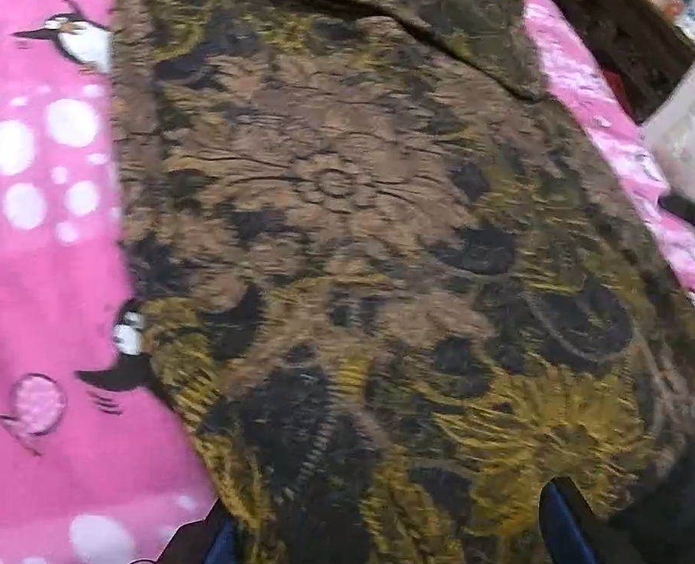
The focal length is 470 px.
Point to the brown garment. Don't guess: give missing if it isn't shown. column 380, row 269
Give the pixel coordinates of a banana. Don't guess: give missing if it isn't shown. missing
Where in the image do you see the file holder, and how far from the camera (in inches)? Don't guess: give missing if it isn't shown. missing
